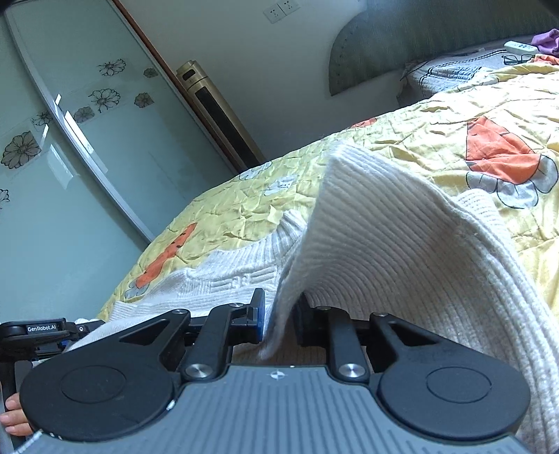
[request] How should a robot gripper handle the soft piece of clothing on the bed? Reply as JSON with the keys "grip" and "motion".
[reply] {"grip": "pinch a fold of the fabric gently but firmly", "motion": "lift slowly and avoid snagging or stretching the knit"}
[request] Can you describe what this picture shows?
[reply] A black two-fingered gripper is holding up part of a light grey knitted garment over a bed with a yellow patterned cover, in a room with a flower-decorated wardrobe.
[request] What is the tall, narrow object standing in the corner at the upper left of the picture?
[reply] A tall gold air conditioner
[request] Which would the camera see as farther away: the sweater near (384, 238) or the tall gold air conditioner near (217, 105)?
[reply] tall gold air conditioner
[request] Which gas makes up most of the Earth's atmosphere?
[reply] Nitrogen makes up most of the Earth's atmosphere.
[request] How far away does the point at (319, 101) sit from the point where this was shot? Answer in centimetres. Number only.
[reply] 122.0
